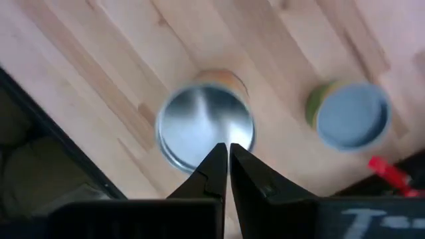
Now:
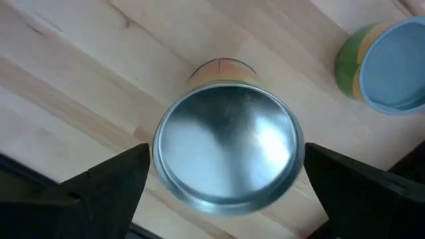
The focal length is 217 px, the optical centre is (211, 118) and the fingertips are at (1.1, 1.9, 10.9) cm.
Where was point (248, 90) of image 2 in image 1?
[232, 98]
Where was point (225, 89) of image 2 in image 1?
[218, 92]
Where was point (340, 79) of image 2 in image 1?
[307, 113]
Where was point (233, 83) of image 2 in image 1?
[224, 90]
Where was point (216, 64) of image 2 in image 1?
[219, 73]
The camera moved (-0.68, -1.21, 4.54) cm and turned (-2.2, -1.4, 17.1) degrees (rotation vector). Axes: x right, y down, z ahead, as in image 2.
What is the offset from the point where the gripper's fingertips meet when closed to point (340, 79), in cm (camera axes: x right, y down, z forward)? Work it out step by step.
In image 1: (307, 113)
Lens distortion: small
Corrected for the turn = (307, 113) rotated by (2.2, 1.4, -17.1) degrees = (307, 75)
Disparity in x = 307 - 340 = -33 px
Pixels from centre = 307 - 211 = 96 px
Depth = (focal length * move right - pixels from centre * move ahead) / disparity = (217 * (-0.68) - 96 * 4.54) / (-33) = (-147.56 - 435.84) / (-33) = -583.4 / (-33) = 17.7 cm
Right of the camera ≈ 10.7 cm
Down from the camera ≈ -3.2 cm
Offset = (right, down, depth) - fingertips = (10.7, -3.2, 17.7) - (1.1, 1.9, 10.9) = (9.6, -5.1, 6.8) cm
Between the fingers? no
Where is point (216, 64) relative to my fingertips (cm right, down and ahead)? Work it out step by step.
In image 1: (219, 73)
Lens distortion: small
Corrected for the turn = (219, 73) rotated by (2.2, 1.4, -17.1) degrees = (209, 63)
Disparity in x = 209 - 216 = -7 px, too small to triangulate
Estimated depth ≈ 15.9 cm
Right of the camera = (x - centre x) * depth / focal length = (216 - 211) * 15.9 / 217 = 0.4 cm
Down from the camera = (y - centre y) * depth / focal length = (64 - 118) * 15.9 / 217 = -4.0 cm
Offset = (right, down, depth) - fingertips = (0.4, -4.0, 15.9) - (1.1, 1.9, 10.9) = (-0.7, -5.9, 5.0) cm
Between the fingers? no
